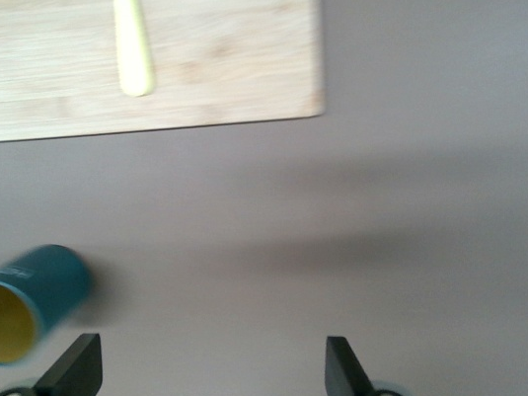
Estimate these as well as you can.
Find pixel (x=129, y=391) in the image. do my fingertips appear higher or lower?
higher
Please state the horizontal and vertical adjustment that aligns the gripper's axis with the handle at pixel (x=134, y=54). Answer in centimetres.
8.5 centimetres to the left, 17.2 centimetres up
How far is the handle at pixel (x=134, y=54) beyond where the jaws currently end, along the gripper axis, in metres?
0.199 metres
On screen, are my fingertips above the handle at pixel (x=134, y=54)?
no
